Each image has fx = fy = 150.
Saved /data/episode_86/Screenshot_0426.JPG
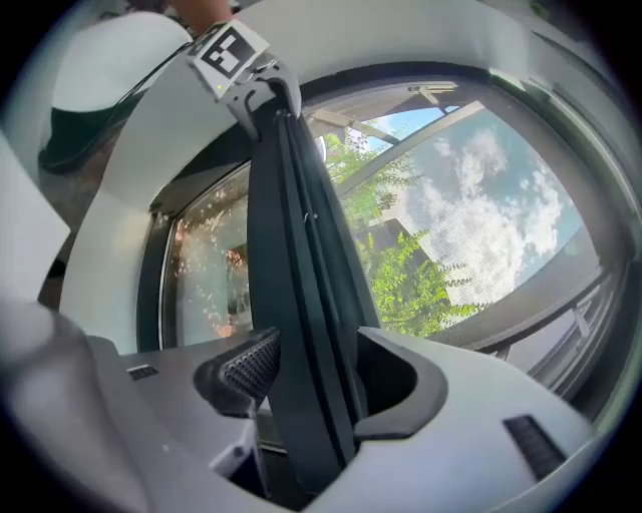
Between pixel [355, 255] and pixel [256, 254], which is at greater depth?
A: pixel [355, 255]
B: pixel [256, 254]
B
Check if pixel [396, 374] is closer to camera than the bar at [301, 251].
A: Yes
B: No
A
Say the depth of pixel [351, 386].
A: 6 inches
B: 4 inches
B
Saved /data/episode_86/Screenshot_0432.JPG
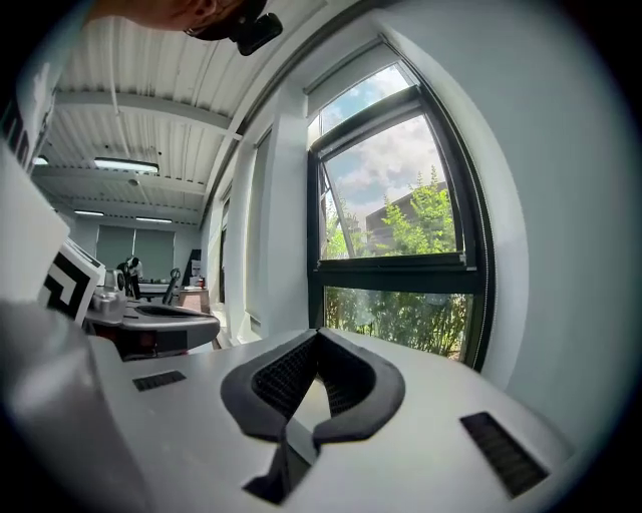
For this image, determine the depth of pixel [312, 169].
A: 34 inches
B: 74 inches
A
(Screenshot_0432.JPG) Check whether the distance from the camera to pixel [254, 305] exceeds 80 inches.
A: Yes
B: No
B
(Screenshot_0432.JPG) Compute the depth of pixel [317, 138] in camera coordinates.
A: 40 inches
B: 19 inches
A
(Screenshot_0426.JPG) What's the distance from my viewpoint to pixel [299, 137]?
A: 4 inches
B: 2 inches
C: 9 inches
C
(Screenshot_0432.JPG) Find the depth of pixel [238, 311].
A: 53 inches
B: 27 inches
A
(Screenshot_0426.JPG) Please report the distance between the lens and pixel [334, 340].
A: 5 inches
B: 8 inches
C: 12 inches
A
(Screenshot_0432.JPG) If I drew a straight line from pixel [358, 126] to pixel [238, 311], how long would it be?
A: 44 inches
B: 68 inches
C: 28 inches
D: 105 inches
B
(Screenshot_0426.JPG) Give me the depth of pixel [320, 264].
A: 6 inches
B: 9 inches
A
